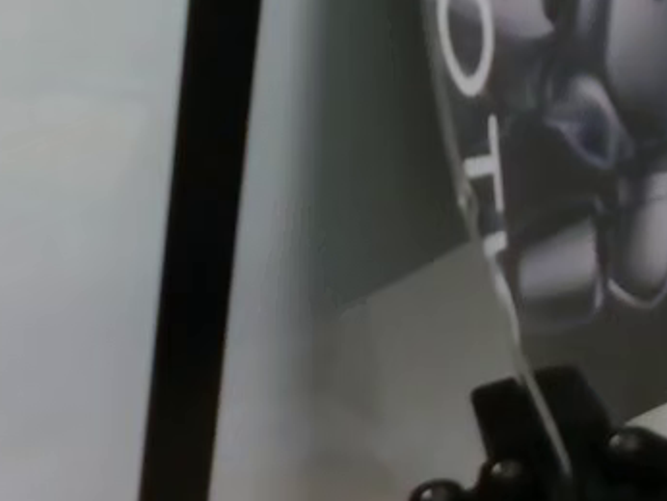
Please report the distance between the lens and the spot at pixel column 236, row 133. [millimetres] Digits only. 167
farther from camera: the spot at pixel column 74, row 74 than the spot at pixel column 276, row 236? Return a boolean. False
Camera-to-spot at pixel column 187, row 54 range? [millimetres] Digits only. 155
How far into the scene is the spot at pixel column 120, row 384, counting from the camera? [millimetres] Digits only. 160
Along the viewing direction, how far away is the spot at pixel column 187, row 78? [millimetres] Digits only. 156
